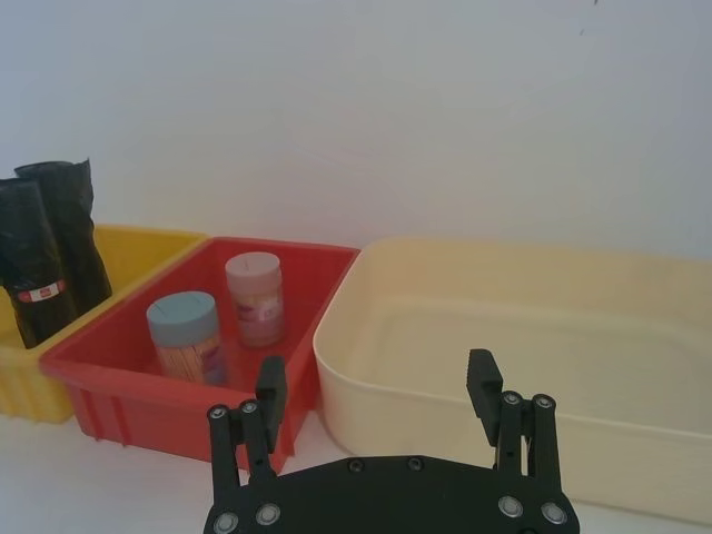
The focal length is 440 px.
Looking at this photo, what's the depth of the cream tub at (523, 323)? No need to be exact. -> Maybe 18 inches.
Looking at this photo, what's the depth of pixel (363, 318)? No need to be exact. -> Maybe 17 inches.
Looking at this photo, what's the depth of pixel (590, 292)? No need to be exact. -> Maybe 17 inches.
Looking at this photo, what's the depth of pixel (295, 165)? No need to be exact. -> Maybe 20 inches.
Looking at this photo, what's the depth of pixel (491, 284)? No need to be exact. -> Maybe 18 inches.
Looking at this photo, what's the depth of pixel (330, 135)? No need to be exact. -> Maybe 20 inches.
